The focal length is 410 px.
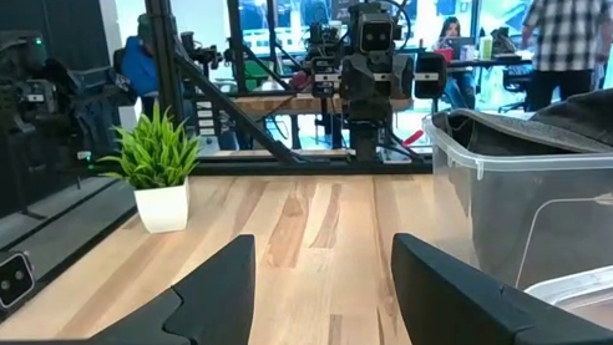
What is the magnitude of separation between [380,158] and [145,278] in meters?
0.490

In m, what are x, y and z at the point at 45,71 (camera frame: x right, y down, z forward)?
(-0.506, -0.195, 0.774)

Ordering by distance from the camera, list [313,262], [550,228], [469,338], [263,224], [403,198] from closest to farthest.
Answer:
1. [469,338]
2. [550,228]
3. [313,262]
4. [263,224]
5. [403,198]

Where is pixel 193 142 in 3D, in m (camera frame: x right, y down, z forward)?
(-0.159, -0.042, 0.571)

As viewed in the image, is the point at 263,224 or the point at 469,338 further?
the point at 263,224

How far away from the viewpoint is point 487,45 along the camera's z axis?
4701 mm

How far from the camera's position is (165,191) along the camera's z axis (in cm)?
54.0

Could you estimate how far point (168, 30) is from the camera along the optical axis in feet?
2.465

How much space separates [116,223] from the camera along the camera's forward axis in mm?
598

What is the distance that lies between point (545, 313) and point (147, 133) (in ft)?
1.762

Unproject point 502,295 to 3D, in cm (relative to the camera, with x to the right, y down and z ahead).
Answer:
(3.4, 2.2, 7.1)

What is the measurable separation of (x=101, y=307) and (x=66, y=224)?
0.821ft

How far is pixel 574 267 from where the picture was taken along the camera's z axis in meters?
0.366

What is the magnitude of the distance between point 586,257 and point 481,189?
0.396 ft

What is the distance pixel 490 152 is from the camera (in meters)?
0.363

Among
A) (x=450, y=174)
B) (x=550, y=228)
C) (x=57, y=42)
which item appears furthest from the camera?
(x=57, y=42)

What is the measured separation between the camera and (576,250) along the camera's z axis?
1.173 feet

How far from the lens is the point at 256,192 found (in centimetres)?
71.2

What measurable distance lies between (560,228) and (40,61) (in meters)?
0.873

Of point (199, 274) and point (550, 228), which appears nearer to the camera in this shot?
point (199, 274)

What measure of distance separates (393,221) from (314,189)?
0.179 m

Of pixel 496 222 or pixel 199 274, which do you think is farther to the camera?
pixel 496 222

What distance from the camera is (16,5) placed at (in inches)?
111.93
